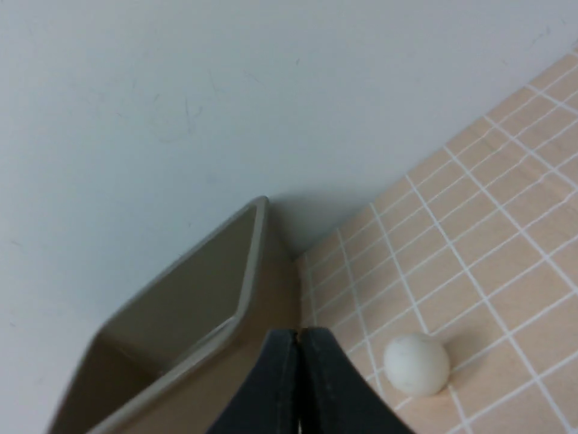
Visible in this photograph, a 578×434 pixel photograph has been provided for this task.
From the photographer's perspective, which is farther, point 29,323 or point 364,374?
point 29,323

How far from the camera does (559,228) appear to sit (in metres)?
0.374

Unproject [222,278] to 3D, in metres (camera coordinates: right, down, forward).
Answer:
(-0.077, 0.072, 0.631)

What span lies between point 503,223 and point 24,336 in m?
0.592

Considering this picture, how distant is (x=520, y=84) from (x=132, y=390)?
546 millimetres

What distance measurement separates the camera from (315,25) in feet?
1.740

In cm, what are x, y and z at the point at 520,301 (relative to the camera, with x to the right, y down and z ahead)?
(14.8, 5.4, 35.2)

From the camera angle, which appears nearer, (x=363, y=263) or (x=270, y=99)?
(x=363, y=263)

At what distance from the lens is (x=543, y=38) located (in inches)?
21.04

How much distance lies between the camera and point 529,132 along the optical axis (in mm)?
484

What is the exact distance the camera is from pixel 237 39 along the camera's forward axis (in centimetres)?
53.4

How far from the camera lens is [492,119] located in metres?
0.550

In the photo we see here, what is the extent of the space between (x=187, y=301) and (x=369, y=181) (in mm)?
256

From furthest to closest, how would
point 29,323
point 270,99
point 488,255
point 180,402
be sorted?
point 29,323 > point 270,99 > point 180,402 > point 488,255

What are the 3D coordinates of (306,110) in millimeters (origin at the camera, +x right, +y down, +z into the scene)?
(18, -111, 568)

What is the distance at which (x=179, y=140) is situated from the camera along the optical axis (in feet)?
1.905

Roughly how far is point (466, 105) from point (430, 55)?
0.214 feet

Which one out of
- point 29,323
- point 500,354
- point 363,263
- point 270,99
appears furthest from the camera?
point 29,323

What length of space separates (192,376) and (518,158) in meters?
0.325

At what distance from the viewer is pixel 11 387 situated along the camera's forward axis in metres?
0.735

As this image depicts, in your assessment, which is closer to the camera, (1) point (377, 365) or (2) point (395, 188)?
(1) point (377, 365)

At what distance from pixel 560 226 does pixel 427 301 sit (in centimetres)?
10.7

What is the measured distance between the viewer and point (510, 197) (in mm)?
435
